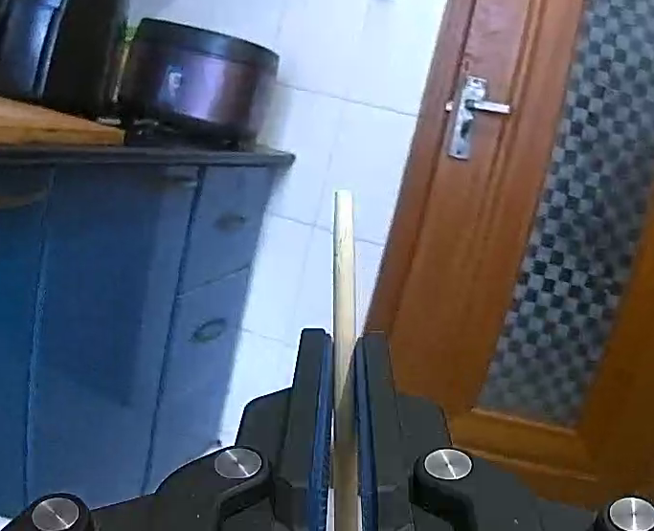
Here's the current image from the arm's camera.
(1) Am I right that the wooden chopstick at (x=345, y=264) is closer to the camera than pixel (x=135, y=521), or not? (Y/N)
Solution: N.
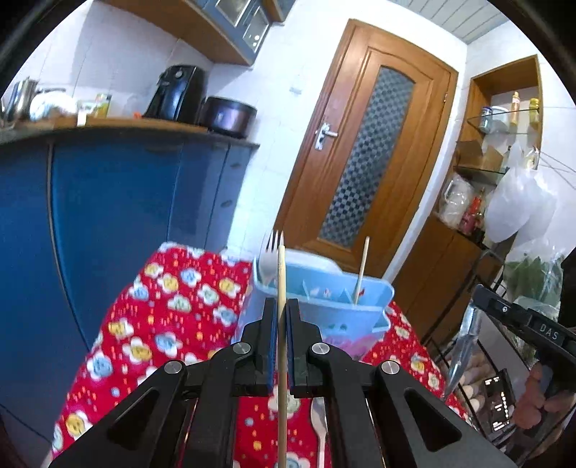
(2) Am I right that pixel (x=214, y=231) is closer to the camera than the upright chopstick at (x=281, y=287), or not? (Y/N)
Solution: N.
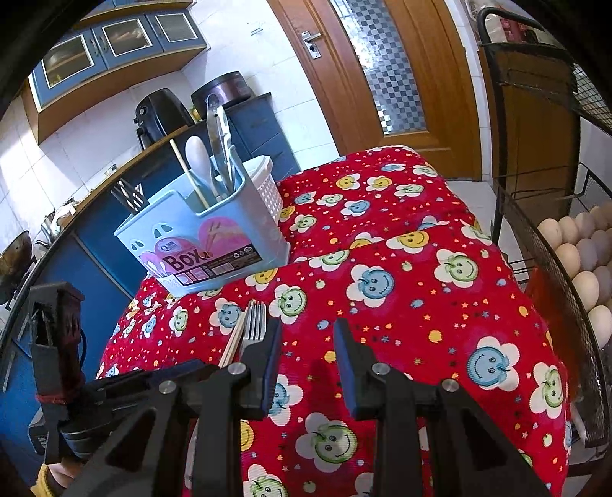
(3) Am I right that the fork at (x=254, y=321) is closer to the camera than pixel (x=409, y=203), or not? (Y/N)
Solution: Y.
